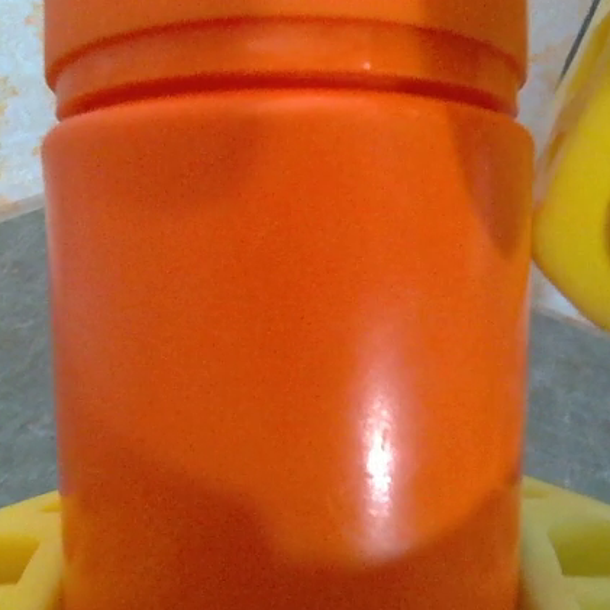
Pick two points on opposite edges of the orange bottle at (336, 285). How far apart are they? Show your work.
Actual size ≈ 4.8 cm
Edges: (52, 285), (525, 285)
Size in pixels = 525 - 52 = 473 px
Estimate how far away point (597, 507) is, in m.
0.071
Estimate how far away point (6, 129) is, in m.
0.534
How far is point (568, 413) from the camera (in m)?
0.448
